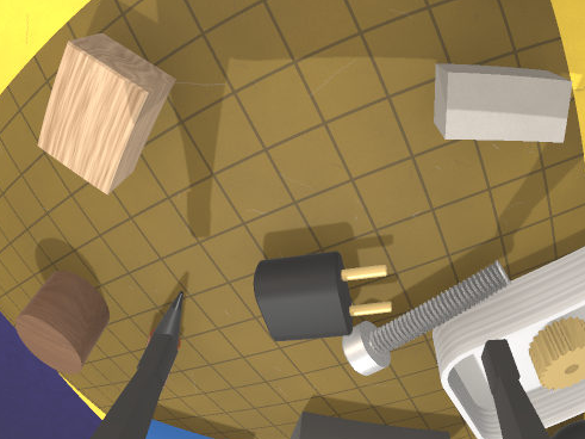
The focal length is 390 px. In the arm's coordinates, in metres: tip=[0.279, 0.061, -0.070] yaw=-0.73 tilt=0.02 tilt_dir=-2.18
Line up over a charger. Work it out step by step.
Charger: pixel (311, 296)
Spot straight below the gripper: (328, 313)
Error right in the picture ≈ -0.005 m
Error up in the picture ≈ 0.009 m
Picture right, in the arm's axes = (cos(yaw), sin(yaw)) = (cos(-0.73), sin(-0.73)) = (0.745, -0.667)
Picture up, in the arm's axes = (-sin(yaw), cos(yaw)) = (0.667, 0.745)
Move = error right × picture right + error up × picture up = -0.005 × (0.745, -0.667) + 0.009 × (0.667, 0.745) = (0.002, 0.010) m
Goal = tip + move = (0.279, 0.061) + (0.002, 0.010) = (0.281, 0.071) m
Length of the move = √(0.002² + 0.010²) = 0.010 m
Lined up already (within 0.02 m)? 0.010 < 0.02, so yes
